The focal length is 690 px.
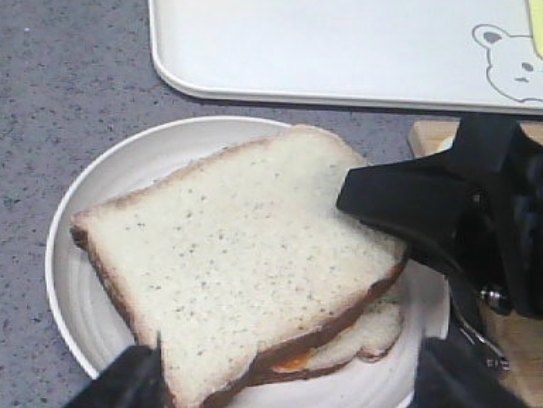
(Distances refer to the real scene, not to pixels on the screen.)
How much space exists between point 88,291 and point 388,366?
5.89 inches

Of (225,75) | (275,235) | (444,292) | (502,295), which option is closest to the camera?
(502,295)

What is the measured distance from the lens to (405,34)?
0.535 metres

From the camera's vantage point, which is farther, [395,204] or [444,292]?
[444,292]

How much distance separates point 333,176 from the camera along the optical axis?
34.9cm

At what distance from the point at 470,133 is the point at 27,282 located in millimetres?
218

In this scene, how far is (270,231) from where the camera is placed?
31.9cm

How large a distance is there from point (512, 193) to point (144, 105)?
0.854 ft

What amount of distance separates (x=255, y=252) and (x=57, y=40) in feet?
0.759

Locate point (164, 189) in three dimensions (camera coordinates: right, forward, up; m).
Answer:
(-0.051, 0.332, 0.007)

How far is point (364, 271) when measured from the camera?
1.012ft

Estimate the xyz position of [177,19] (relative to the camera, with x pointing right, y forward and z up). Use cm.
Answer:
(-6.5, 48.8, 12.8)

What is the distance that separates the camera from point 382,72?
0.497 m

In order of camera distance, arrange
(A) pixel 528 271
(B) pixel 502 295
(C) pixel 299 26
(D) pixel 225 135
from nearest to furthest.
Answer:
(A) pixel 528 271
(B) pixel 502 295
(D) pixel 225 135
(C) pixel 299 26

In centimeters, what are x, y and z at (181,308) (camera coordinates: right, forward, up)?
(-3.7, 28.9, -4.3)

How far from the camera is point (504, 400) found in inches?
3.56

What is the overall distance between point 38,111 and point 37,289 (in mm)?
124

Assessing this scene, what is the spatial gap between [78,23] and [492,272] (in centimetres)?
32.1

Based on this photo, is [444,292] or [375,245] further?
[444,292]

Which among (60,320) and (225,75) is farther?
(225,75)

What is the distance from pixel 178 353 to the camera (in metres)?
0.276

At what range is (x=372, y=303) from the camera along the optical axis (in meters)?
0.343

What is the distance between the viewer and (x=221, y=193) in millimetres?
333
